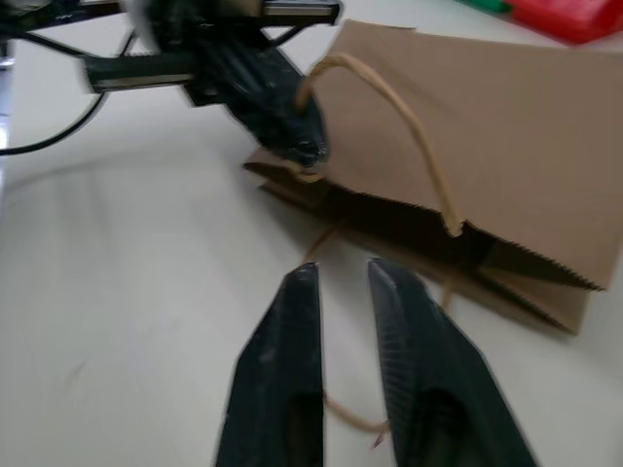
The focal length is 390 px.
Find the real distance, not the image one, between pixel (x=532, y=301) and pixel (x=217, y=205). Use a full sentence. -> The Euclidean distance from pixel (x=532, y=301) to pixel (x=217, y=205) measures 18.6 cm.
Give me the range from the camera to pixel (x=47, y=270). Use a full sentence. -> From the lens, pixel (x=47, y=270) is about 22.1 cm away.
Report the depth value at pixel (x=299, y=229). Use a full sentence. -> Pixel (x=299, y=229) sits 23.4 cm from the camera.
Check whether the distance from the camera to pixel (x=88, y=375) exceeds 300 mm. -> No
